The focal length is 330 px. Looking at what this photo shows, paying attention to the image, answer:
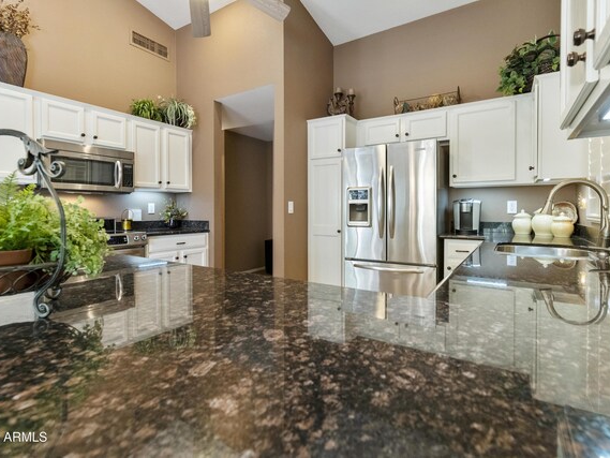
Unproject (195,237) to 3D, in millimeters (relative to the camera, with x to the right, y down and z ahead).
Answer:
(-1295, 103, 3904)

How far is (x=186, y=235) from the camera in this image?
12.4ft

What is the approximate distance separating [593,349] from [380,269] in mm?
2729

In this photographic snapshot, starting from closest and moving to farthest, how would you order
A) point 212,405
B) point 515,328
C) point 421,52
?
1. point 212,405
2. point 515,328
3. point 421,52

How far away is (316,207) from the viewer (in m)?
3.73

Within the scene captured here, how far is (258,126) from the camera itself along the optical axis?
16.4ft

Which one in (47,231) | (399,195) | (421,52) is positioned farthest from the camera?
(421,52)

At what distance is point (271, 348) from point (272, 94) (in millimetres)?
3817

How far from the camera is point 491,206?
3324 millimetres

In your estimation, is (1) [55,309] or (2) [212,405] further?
(1) [55,309]

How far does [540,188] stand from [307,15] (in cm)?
317

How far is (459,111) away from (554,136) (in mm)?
850

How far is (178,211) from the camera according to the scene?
4.25m

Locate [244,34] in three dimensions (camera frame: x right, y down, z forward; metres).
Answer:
(-0.69, -2.24, 3.78)

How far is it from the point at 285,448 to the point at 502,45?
4205mm

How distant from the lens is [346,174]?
3.37m

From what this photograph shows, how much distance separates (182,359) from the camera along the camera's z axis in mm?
451

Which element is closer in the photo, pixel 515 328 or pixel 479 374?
pixel 479 374

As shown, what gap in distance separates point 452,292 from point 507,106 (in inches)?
112

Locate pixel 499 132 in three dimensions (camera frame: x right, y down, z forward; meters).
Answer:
(1.79, -0.89, 2.95)

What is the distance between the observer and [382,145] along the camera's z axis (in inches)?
124

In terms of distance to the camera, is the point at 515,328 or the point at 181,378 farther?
the point at 515,328

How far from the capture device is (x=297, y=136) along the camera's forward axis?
12.1 ft
